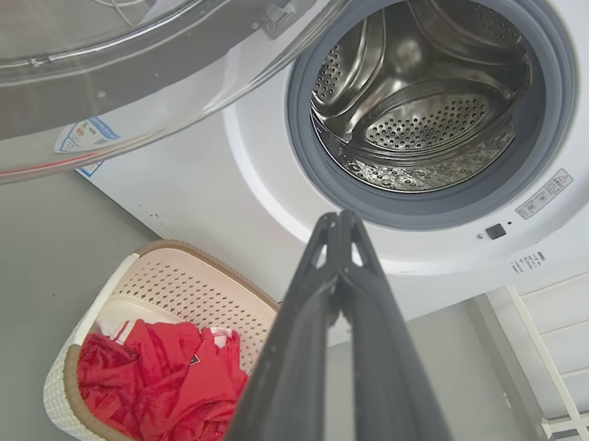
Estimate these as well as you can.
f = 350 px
true distance pixel (199,295) to pixel (151,327): 0.077 m.
d(pixel (29,315), pixel (187,29)): 0.431 m.
more distant: pixel (151,327) or pixel (47,37): Pixel (151,327).
